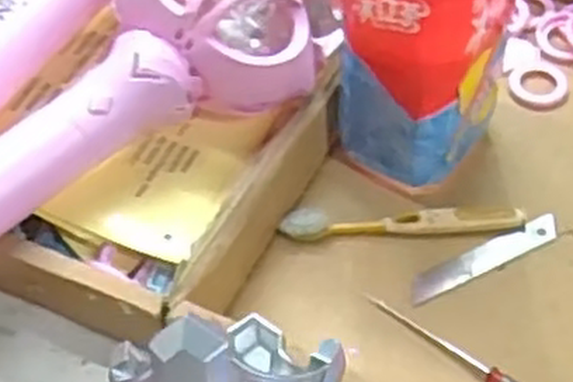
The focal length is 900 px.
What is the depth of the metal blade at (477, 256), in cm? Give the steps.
Opposite edges: (411, 295), (557, 223)
Real size across the line of sight ≈ 9.2 cm
Apparent size = √((557 - 411)² + (295 - 223)²) = 163 px
Depth = focal length · real size / apparent size = 900 · 9.2 / 163 = 50.8 cm
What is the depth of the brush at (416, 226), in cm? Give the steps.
Opposite edges: (279, 225), (525, 225)
Real size across the line of sight ≈ 14.0 cm
Apparent size = 525 - 279 = 246 px
Depth = focal length · real size / apparent size = 900 · 14.0 / 246 = 51.2 cm
